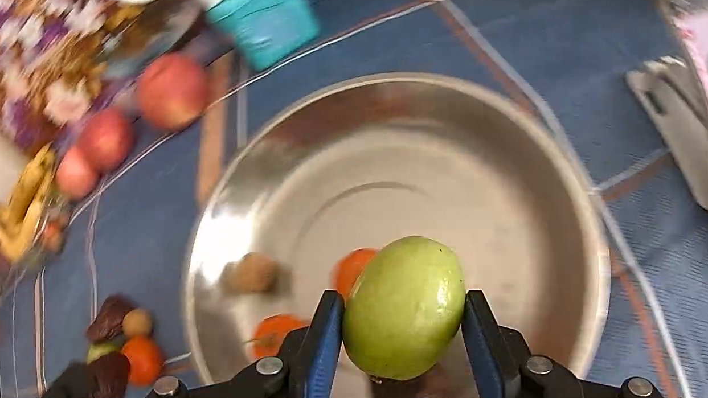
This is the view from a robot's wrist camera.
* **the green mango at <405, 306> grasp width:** 0.03 m
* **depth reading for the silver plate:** 0.22 m
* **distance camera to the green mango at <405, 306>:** 0.10 m
